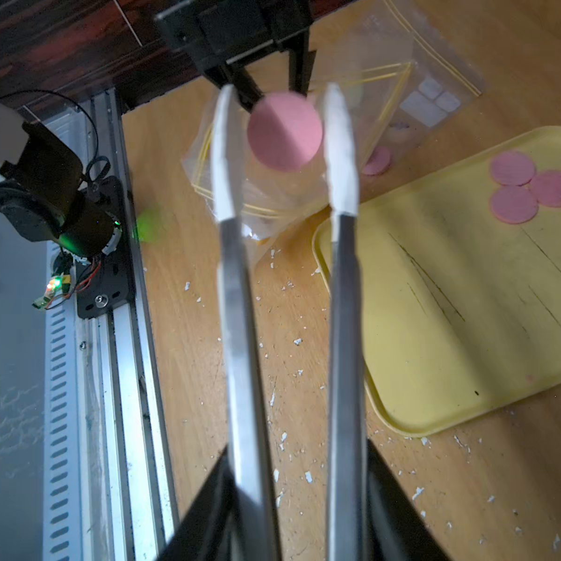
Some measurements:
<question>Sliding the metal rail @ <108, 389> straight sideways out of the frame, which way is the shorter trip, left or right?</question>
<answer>left</answer>
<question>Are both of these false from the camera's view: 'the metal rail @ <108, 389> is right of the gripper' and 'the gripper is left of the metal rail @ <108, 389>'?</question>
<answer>yes</answer>
